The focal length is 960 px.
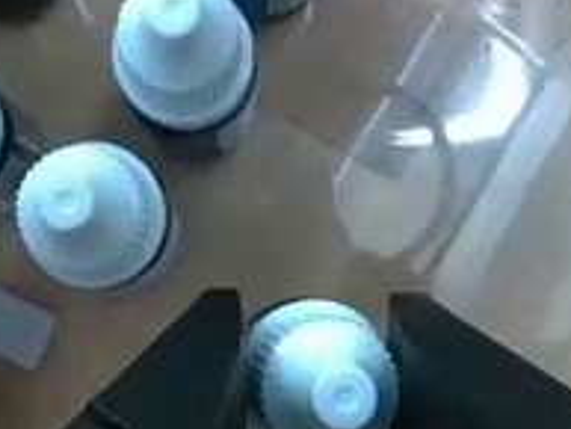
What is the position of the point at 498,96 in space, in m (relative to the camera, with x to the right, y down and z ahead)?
(0.034, -0.019, 0.154)

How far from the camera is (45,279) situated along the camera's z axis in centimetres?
14.9

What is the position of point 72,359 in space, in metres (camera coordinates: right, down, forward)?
(-0.033, 0.022, 0.148)

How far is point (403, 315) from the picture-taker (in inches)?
4.00

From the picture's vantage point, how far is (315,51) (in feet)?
0.504

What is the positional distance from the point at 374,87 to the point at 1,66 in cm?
6.0

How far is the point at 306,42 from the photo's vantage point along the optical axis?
0.154 m

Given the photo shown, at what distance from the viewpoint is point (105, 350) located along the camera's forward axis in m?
0.149

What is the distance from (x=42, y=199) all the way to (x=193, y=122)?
0.026m

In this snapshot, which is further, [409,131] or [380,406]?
[409,131]

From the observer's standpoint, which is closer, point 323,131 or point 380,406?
point 380,406

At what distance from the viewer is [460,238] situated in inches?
5.97

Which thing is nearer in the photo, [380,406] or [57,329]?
[380,406]

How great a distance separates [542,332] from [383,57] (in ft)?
0.163

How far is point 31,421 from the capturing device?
0.483ft

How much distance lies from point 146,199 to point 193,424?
4.6 centimetres

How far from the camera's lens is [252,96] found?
0.485 ft

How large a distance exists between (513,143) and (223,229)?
1.88 inches

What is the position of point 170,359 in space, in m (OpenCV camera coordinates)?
(-0.010, 0.013, 0.086)

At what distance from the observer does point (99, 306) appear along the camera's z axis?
149mm

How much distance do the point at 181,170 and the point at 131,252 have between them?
3.8 centimetres
